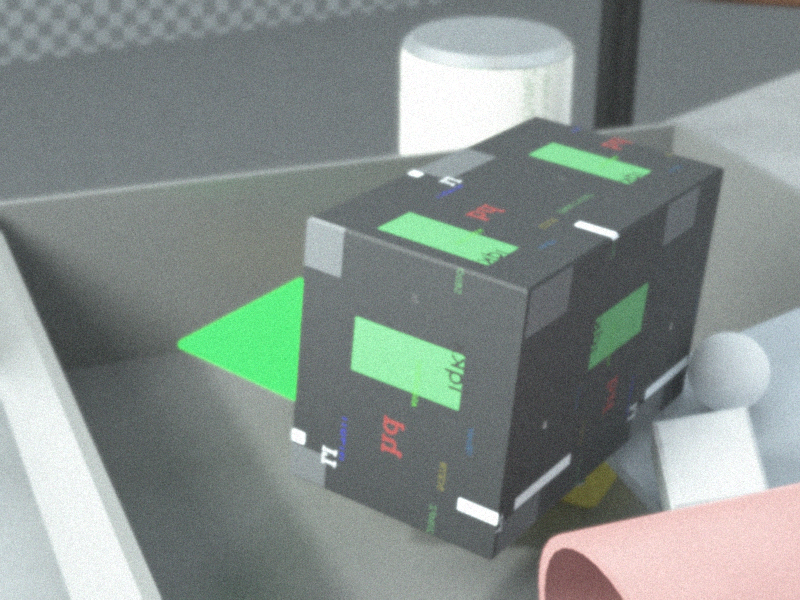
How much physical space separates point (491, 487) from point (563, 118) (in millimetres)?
304

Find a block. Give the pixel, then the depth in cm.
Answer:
(706,458), 43.2 cm

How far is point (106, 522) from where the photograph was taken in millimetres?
389

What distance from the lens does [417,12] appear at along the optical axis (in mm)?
3611

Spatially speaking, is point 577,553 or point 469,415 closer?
point 577,553

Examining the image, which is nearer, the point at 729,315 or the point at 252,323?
the point at 252,323

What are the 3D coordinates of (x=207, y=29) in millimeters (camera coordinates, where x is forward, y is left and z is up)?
(3397, 419, 589)

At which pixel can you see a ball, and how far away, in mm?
(728, 371), 476 mm

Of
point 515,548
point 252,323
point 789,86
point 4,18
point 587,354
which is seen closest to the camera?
point 587,354

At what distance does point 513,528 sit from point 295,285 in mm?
186

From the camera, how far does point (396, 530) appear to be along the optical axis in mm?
513

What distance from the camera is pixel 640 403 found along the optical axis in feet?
1.543

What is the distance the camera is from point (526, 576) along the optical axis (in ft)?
1.608

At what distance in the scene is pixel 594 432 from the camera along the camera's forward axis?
44.4 cm

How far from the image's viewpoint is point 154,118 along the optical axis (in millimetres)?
2864

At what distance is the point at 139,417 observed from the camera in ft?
1.906

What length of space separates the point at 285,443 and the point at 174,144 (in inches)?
87.37

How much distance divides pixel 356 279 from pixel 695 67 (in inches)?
115.11

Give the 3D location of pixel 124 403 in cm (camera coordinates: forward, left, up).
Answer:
(59.1, 10.4, -3.9)
